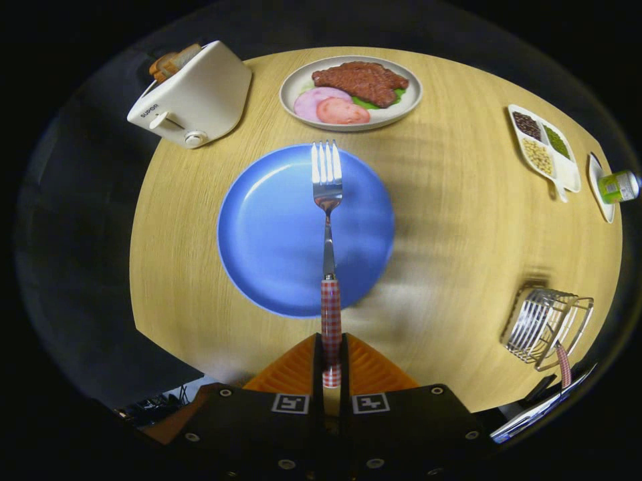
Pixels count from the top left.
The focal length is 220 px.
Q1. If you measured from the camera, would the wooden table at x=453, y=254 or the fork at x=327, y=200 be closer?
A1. The fork

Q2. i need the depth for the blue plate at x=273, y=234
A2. 0.262 m

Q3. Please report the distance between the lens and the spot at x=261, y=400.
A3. 0.060 m

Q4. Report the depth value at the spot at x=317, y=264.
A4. 0.249 m

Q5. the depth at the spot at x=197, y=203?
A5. 0.303 m

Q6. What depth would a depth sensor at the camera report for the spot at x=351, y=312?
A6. 0.242 m

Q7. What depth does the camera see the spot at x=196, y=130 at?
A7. 0.256 m

